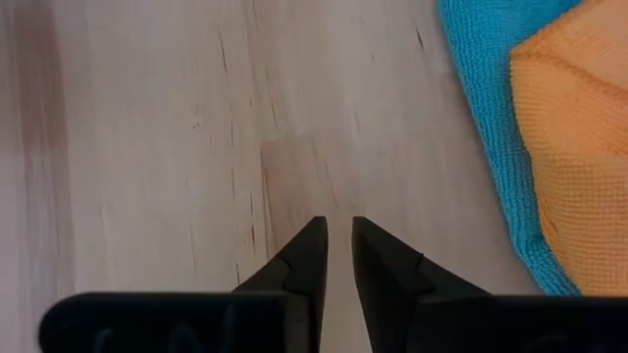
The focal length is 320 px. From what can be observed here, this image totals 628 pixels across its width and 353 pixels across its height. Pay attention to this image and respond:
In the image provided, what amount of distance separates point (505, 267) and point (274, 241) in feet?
0.35

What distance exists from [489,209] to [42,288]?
23.3 cm

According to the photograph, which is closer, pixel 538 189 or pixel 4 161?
pixel 538 189

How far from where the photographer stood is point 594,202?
109 mm

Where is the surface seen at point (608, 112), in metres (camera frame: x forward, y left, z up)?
(0.114, -0.106, 0.025)

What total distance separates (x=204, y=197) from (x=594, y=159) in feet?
0.54

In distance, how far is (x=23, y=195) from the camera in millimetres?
175

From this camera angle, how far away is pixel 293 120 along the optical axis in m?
0.16

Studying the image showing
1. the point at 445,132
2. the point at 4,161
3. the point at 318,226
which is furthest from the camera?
the point at 4,161

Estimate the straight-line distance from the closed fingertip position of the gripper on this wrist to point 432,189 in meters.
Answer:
0.06

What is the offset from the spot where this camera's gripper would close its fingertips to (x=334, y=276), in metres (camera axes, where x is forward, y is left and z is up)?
(0.042, 0.002, -0.027)

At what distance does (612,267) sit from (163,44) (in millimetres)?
223

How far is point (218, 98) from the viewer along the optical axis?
166 mm

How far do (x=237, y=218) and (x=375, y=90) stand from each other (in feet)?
0.31

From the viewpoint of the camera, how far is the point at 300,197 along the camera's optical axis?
0.16 meters

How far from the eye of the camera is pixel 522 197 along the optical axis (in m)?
0.14

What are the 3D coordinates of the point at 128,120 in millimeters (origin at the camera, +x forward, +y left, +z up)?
(171, 102, 32)

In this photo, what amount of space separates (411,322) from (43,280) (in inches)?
7.89

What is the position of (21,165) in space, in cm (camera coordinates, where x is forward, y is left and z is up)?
(17.7, 16.6, 0.8)

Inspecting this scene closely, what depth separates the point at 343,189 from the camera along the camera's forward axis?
0.15 meters

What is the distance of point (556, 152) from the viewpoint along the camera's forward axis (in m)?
0.11

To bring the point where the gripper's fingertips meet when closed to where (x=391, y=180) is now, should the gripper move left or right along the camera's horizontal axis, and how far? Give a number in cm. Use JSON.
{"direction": "right", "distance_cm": 2.6}

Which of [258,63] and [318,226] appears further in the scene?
[258,63]

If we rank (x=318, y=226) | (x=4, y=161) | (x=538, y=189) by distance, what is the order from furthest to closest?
(x=4, y=161), (x=538, y=189), (x=318, y=226)

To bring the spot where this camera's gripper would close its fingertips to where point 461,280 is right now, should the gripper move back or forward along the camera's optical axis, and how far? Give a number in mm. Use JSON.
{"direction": "back", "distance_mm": 46}

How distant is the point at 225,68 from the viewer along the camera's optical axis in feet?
0.55
